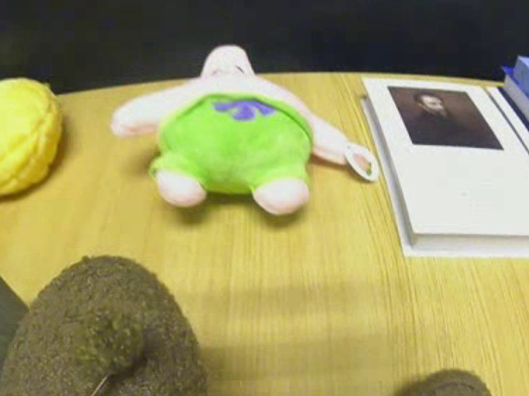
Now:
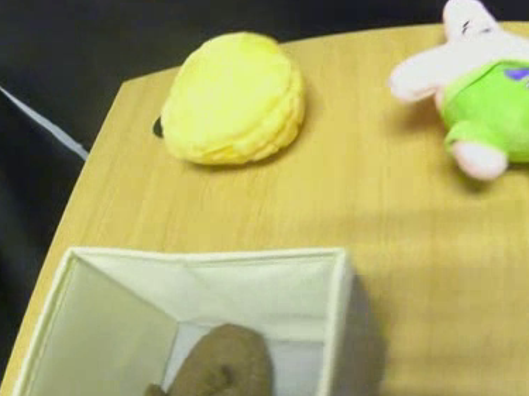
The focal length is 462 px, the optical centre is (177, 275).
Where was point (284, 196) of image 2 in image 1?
[23, 227]
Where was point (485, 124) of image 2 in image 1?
[184, 154]
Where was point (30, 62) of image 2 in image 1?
out of view
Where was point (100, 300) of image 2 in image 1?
out of view
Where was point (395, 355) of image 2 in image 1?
hidden
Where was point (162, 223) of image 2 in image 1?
out of view
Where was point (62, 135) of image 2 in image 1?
out of view
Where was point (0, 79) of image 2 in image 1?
out of view
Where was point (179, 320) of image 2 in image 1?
out of view
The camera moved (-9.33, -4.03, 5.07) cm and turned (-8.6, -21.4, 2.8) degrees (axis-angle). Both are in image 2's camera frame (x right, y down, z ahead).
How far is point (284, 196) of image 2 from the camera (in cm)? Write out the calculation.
Match in image 1: (23, 227)
Lens distortion: too large to triangulate
Depth by eye ≈ 43.7 cm
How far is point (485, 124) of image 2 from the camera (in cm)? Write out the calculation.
Match in image 1: (184, 154)
Lens distortion: too large to triangulate
Depth by eye ≈ 26.4 cm
